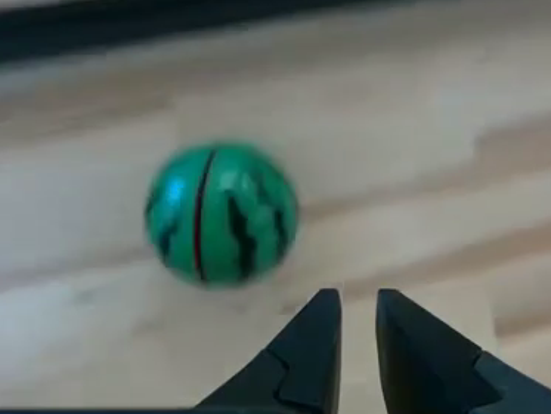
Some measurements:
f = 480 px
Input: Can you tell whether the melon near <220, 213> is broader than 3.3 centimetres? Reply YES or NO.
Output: YES.
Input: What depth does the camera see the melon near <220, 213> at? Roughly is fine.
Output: Approximately 0.17 metres.
